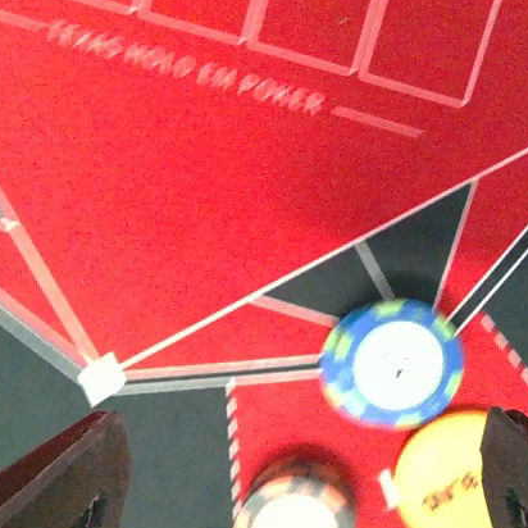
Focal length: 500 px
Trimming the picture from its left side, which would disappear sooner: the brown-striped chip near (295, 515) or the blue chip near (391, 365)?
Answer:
The brown-striped chip
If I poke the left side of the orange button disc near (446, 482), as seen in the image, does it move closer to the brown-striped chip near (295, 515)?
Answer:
No
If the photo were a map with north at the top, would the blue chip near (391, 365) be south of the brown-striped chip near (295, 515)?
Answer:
No
